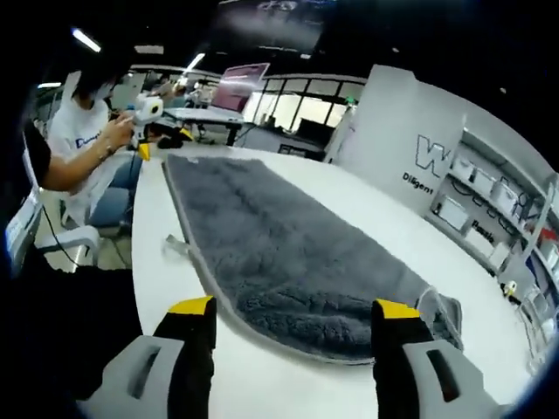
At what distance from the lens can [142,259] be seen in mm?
150

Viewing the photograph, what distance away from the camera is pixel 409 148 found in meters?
2.15

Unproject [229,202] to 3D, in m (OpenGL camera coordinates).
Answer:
(-0.107, 0.028, -0.313)

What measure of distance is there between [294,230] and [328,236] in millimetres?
65

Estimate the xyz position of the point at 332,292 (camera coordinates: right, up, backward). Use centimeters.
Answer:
(5.0, -8.8, -20.2)

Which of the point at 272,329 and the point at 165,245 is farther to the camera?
the point at 165,245

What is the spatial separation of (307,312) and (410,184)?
2.77m

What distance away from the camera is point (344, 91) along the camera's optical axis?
3207mm

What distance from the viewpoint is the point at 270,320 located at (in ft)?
0.49

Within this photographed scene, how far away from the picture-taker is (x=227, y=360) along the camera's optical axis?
10.6cm

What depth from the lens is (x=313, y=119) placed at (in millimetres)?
3922

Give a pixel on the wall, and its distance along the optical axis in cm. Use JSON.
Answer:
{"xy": [410, 131], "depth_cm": 206.6}

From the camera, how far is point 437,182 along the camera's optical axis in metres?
1.94

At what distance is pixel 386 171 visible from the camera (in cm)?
246.2

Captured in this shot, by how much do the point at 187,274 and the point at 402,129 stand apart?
2989 mm

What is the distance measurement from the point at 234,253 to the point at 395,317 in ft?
0.59

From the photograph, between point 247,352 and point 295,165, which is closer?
point 247,352

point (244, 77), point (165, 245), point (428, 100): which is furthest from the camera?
point (428, 100)
